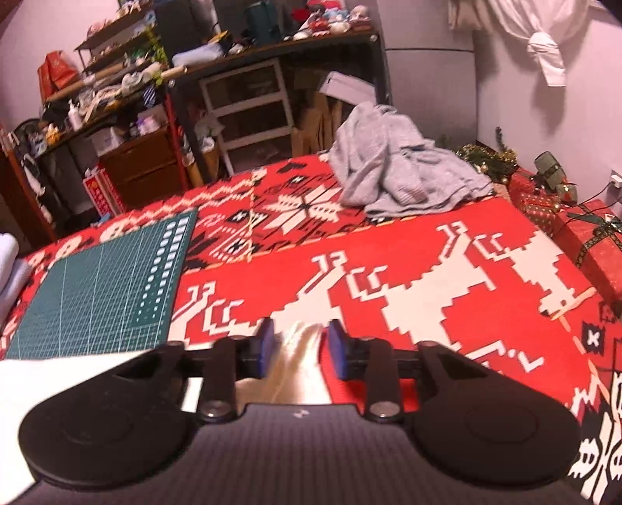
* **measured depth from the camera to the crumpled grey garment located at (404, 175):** 25.8 centimeters.
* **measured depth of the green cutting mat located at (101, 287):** 27.6 centimeters.
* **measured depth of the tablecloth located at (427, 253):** 21.2 centimeters.
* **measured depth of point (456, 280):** 18.5 centimeters.
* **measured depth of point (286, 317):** 19.7 centimeters.
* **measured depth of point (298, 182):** 35.8 centimeters.
